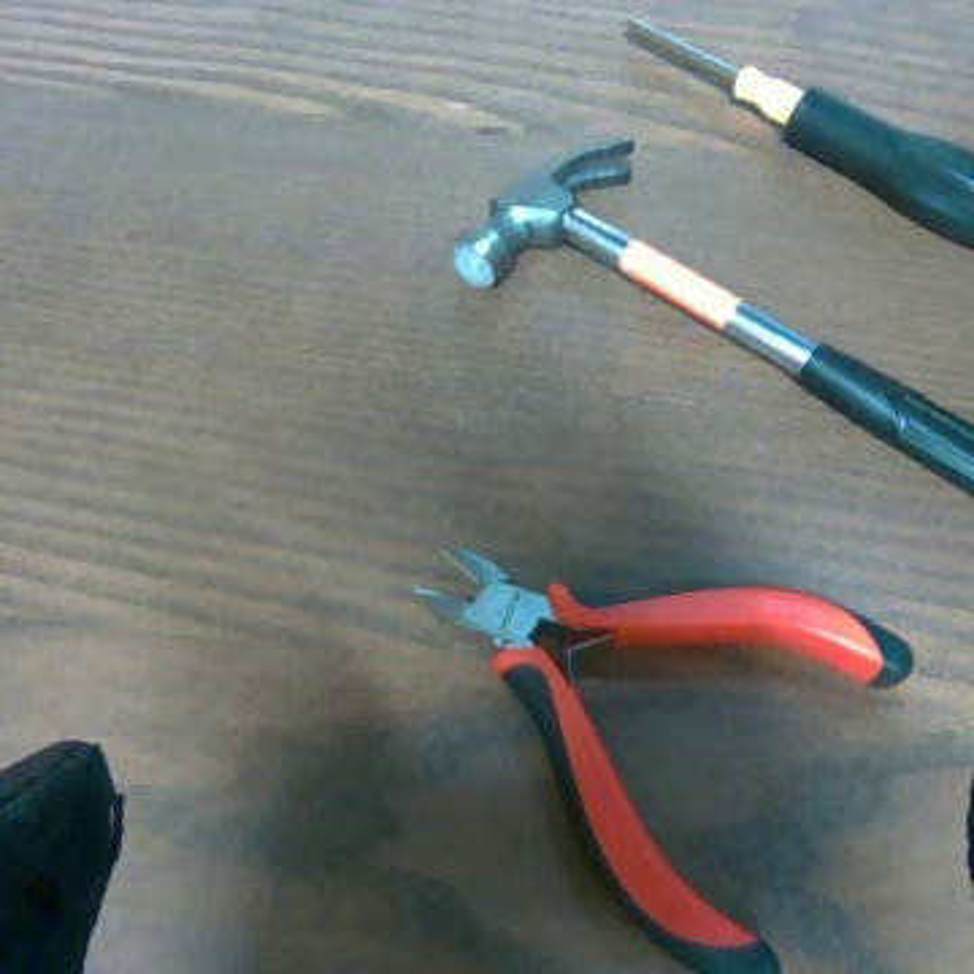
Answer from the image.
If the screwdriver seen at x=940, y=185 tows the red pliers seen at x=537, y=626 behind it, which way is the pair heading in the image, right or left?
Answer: Right.
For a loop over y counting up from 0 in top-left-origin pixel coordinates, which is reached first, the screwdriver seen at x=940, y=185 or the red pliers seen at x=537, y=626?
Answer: The screwdriver.
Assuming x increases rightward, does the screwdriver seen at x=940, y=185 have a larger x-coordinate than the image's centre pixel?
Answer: Yes.
